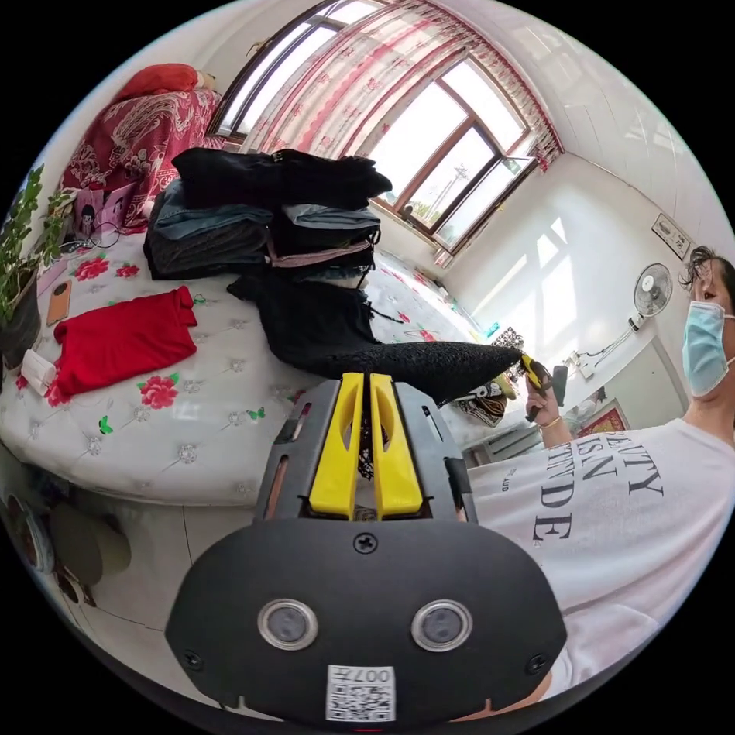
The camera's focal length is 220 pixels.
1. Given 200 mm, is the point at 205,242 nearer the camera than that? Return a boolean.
False
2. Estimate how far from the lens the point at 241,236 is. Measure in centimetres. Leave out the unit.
53.9
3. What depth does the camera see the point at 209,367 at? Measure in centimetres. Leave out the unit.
43.3
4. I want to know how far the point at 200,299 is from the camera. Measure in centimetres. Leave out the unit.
52.8
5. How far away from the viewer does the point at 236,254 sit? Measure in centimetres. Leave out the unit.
58.6
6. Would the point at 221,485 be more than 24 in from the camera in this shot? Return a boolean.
False
